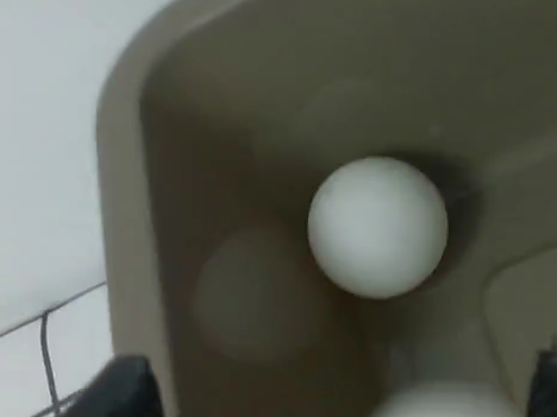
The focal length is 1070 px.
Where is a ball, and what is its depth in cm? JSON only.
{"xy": [376, 206], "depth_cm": 27.3}
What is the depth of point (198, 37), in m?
0.241
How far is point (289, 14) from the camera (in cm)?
24.3
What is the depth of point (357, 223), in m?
0.272
